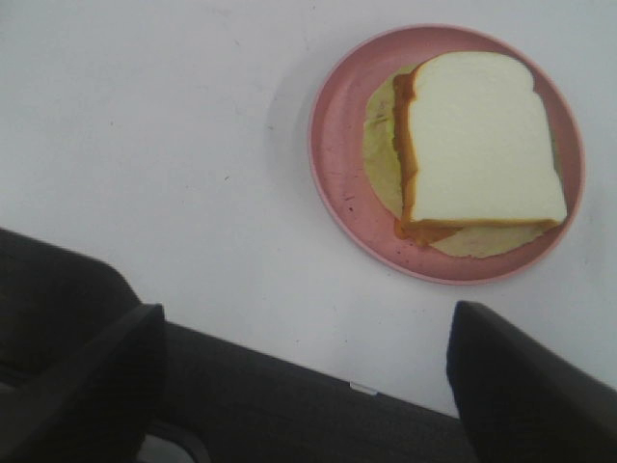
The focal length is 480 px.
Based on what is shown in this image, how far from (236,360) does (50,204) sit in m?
0.18

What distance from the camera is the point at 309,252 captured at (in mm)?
358

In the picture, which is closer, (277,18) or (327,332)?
(327,332)

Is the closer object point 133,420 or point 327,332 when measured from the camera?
point 133,420

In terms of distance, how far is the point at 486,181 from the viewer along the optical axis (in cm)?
32.8

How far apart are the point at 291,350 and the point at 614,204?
280 millimetres

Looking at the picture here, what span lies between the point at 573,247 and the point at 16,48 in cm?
46.6

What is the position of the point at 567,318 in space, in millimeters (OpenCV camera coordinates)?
(190, 78, 357)

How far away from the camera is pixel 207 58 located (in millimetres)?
400

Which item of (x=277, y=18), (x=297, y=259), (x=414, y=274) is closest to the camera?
(x=414, y=274)

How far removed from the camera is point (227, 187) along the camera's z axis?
369mm

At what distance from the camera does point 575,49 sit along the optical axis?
1.403 feet

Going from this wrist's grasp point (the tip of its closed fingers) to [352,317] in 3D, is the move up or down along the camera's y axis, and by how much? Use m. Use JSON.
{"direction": "down", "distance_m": 0.044}

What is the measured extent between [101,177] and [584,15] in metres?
0.44

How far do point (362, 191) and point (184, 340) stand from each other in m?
0.17

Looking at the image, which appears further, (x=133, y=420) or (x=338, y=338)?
(x=338, y=338)

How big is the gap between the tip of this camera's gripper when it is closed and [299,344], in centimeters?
22.6

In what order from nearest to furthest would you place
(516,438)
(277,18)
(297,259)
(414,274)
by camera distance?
1. (516,438)
2. (414,274)
3. (297,259)
4. (277,18)

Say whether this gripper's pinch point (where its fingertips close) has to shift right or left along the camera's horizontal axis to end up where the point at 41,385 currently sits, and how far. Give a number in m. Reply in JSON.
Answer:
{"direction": "left", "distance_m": 0.044}

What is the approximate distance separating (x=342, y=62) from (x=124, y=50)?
0.587ft

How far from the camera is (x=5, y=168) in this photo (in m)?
0.36

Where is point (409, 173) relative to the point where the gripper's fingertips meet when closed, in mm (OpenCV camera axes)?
(70, -59, 212)

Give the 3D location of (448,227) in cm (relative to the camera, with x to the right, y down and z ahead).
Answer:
(9.7, 1.0, 33.2)

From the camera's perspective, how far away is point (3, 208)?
13.95 inches

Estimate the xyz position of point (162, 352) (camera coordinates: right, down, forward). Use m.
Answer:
(-0.035, 0.033, 0.115)

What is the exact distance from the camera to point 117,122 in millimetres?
379

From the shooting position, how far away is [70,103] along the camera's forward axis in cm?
38.1
